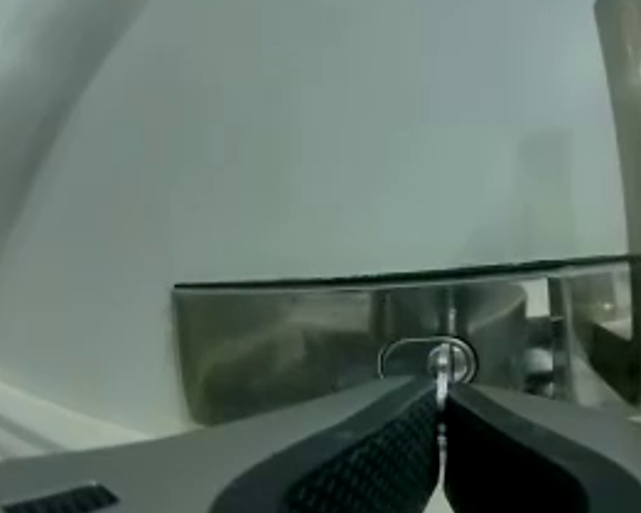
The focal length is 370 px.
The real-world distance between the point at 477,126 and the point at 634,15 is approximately 86 millimetres.
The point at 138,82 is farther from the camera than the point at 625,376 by 128 millimetres.
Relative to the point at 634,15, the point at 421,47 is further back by 94 millimetres.
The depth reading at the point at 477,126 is 146 millimetres.
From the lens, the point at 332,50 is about 173 millimetres away.
